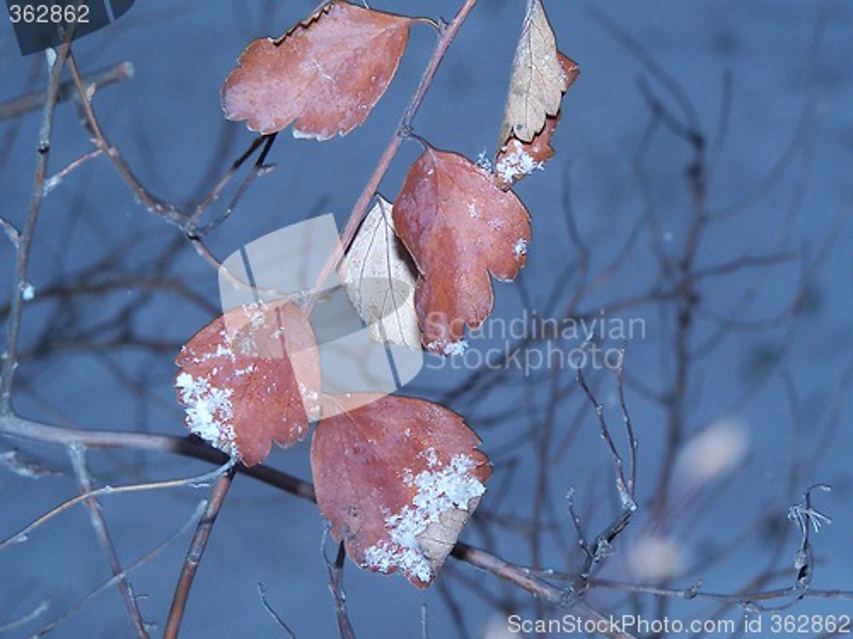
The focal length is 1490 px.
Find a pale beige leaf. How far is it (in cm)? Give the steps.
Location: (382, 280)
Opposite edges: (371, 210), (396, 345)
Size in the image = √((396 - 371)² + (345 - 210)²) = 137 px
True size ≈ 1.8 cm
Distance from the camera = focal length · true size / size in the image = 1490 · 1.8 / 137 = 19.6 cm
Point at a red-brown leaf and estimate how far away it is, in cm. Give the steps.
Location: (458, 242)
Opposite edges: (458, 155), (458, 351)
Size in the image = 351 - 155 = 196 px
True size ≈ 2.5 cm
Distance from the camera = focal length · true size / size in the image = 1490 · 2.5 / 196 = 19.0 cm
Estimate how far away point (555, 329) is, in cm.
25.7
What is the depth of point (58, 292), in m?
0.25
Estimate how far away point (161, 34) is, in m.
0.24
